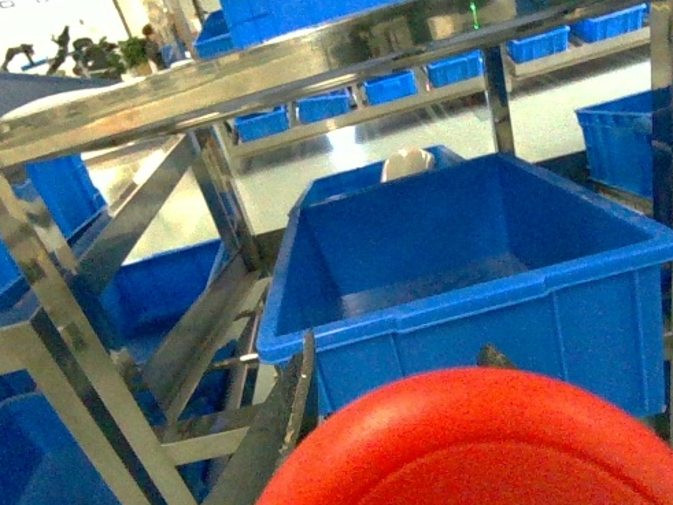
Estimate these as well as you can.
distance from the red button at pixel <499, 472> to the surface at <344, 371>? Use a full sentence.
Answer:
In the real scene, the red button at pixel <499, 472> and the surface at <344, 371> are separated by 39.5 centimeters, point to point.
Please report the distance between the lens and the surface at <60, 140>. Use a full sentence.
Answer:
In this image, the depth of the surface at <60, 140> is roughly 51.3 centimeters.
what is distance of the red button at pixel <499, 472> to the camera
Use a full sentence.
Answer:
The distance from the camera to the red button at pixel <499, 472> comes out to 6.8 centimeters.
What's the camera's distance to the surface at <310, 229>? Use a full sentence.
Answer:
The distance between the lens and the surface at <310, 229> is 88.5 centimeters.
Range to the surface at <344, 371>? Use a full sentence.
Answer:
The camera depth at the surface at <344, 371> is 45.6 centimeters.
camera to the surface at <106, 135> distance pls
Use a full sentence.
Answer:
Along the camera's viewing axis, the surface at <106, 135> is 50.5 centimeters out.
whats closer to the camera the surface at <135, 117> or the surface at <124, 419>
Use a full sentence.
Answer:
Measured from the camera, the closer of the surface at <135, 117> and the surface at <124, 419> is the surface at <135, 117>.
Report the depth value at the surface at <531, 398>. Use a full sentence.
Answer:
The range from the camera to the surface at <531, 398> is 7.0 centimeters.
